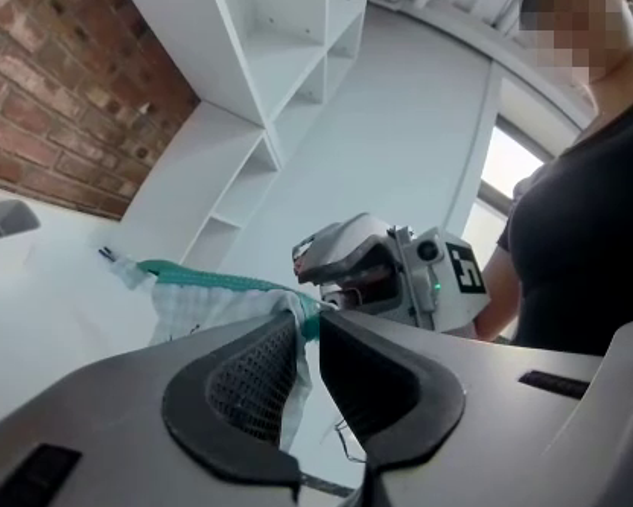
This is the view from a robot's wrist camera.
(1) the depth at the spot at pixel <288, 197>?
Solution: approx. 0.952 m
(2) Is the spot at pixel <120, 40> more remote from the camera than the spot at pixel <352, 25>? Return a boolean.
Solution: false
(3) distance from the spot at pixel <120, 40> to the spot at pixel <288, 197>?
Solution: approx. 0.783 m
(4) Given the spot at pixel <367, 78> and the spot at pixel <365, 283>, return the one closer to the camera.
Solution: the spot at pixel <365, 283>
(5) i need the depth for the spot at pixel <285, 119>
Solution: approx. 0.783 m
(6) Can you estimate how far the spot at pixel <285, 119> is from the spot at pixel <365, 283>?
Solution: approx. 0.806 m
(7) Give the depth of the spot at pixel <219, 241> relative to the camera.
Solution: approx. 0.781 m
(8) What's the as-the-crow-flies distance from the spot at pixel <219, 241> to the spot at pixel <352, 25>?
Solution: approx. 0.982 m
